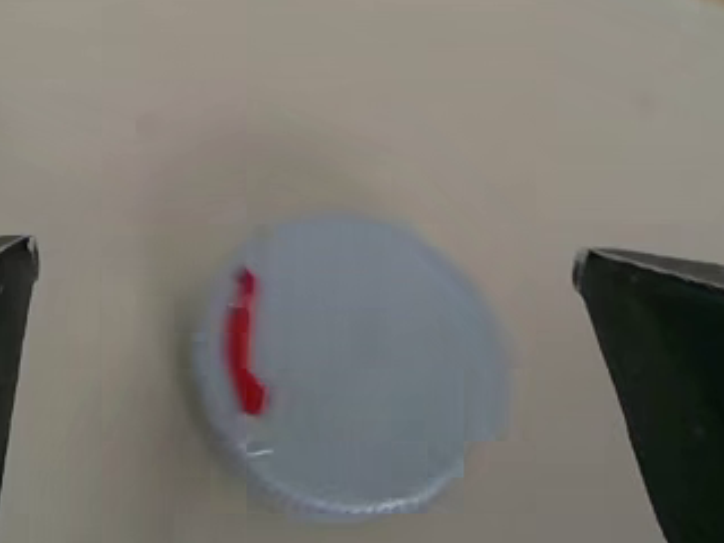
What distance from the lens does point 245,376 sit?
14.7cm

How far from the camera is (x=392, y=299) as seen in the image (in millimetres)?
161

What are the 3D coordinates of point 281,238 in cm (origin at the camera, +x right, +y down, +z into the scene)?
(-1.5, -0.6, 16.1)

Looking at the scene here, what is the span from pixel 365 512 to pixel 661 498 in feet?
0.192

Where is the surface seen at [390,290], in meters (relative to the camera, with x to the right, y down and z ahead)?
(0.005, 0.003, 0.161)

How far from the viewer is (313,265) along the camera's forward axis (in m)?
0.160

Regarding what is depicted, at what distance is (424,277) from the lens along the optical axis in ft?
0.539

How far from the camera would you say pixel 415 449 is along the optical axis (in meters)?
0.147

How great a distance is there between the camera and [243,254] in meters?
0.159

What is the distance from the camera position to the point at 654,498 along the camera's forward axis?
94 mm

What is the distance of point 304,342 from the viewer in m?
0.152

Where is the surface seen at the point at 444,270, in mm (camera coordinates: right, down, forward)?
(15, 0, 166)

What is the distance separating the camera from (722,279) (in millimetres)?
84
